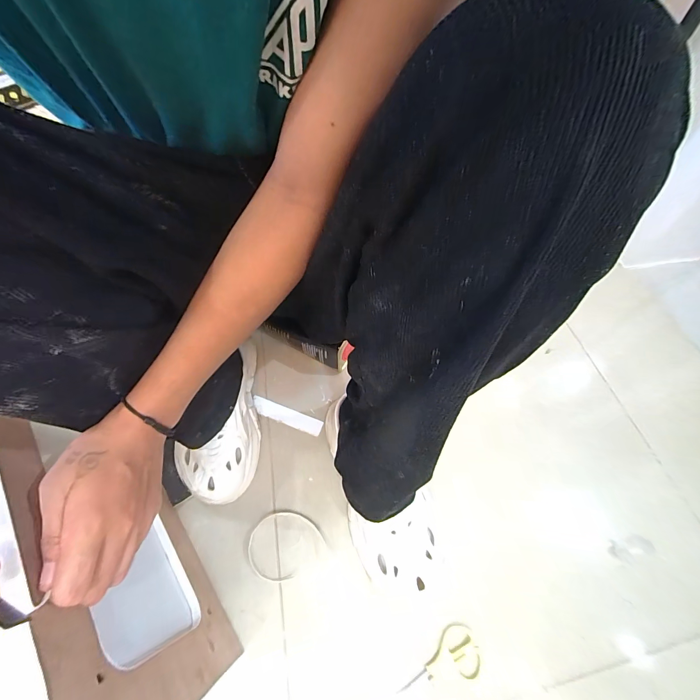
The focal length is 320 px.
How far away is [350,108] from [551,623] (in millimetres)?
608

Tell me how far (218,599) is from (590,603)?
1.568ft

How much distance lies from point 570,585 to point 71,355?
24.41 inches

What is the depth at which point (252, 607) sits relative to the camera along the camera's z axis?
0.386 metres

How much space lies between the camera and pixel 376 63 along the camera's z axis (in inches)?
6.14

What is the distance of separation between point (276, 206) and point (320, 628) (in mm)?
455

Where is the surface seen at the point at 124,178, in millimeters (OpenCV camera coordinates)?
(-141, -107, 201)

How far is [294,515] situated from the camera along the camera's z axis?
43.9 centimetres

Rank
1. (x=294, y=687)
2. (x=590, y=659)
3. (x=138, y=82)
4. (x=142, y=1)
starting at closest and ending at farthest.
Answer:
(x=142, y=1) → (x=138, y=82) → (x=294, y=687) → (x=590, y=659)

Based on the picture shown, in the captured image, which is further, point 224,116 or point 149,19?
point 224,116

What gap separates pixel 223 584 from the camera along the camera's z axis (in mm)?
397

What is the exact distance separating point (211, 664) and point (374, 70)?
48.2 centimetres

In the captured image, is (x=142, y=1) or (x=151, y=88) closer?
(x=142, y=1)

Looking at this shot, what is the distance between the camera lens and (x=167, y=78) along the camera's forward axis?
0.179 m

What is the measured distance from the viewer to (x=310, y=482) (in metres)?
0.464

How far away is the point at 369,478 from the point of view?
0.936ft

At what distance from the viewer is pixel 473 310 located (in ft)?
0.441

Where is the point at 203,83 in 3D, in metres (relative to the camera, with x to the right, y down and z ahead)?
(-0.081, -0.148, 0.178)

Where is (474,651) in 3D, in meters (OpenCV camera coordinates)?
(0.144, 0.348, 0.370)

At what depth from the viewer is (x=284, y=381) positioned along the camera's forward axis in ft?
1.808

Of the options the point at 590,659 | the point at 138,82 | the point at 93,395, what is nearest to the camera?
the point at 138,82

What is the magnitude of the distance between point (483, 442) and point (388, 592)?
0.283m
